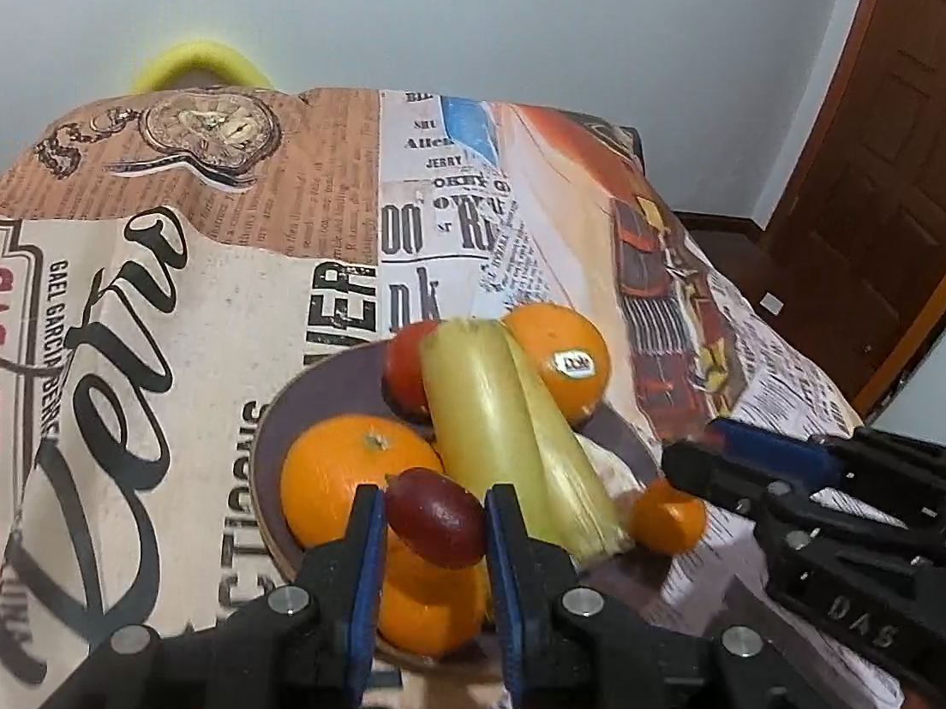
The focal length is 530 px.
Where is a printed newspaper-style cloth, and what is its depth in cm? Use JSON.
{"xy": [96, 347], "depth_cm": 21.8}
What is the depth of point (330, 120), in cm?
45.1
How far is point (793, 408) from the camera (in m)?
0.318
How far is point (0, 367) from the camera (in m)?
0.211
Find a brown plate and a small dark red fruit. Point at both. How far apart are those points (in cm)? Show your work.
Brown plate: pixel (302, 407), depth ≈ 24.1 cm
Small dark red fruit: pixel (436, 528), depth ≈ 10.9 cm
Gap across the image ≈ 6.6 cm
Depth gap = 24.1 − 10.9 = 13.2 cm
Total distance = √(gap across the image² + depth gap²) = √(6.6² + 13.2²) = 14.8 cm
